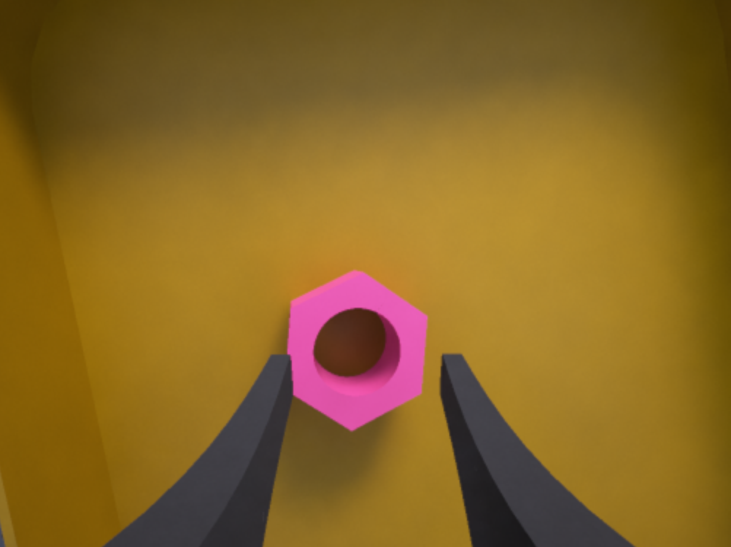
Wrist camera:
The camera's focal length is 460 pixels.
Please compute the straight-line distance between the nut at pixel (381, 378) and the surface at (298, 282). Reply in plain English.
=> The 3D distance between the nut at pixel (381, 378) and the surface at (298, 282) comes to 39 mm.
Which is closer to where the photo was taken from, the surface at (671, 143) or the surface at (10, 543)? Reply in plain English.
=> The surface at (671, 143) and the surface at (10, 543) differ in depth, and the closer of them is the surface at (10, 543).
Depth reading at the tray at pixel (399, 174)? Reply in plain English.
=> The distance from the camera to the tray at pixel (399, 174) comes out to 148 mm.
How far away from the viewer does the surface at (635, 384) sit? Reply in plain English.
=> The depth of the surface at (635, 384) is 164 mm.
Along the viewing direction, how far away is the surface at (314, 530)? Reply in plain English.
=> The surface at (314, 530) lies at roughly 147 mm from the camera.
